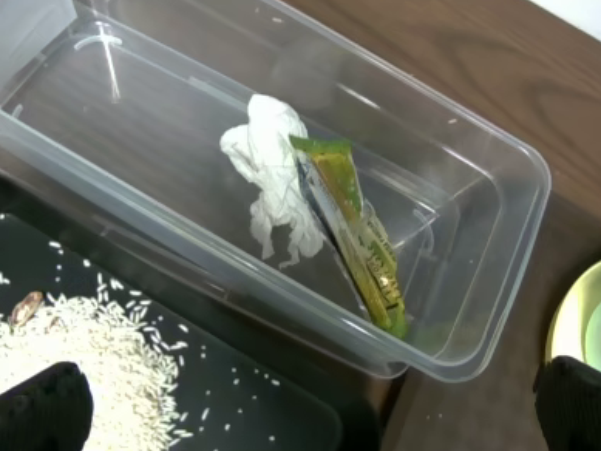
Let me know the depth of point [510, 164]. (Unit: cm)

27.2

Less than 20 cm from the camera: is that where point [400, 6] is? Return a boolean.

False

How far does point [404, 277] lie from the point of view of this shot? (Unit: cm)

33.7

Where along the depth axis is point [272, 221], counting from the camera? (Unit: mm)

307

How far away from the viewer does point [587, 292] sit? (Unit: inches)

13.8

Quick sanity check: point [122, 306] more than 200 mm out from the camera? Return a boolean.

True

